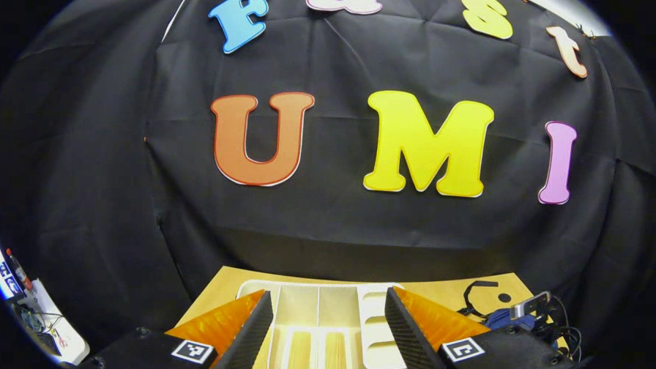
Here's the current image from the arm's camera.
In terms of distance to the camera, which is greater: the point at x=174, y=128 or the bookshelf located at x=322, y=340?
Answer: The point at x=174, y=128.
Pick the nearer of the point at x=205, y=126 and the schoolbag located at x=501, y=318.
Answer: The schoolbag located at x=501, y=318.
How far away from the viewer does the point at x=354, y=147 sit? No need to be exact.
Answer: Around 60cm.
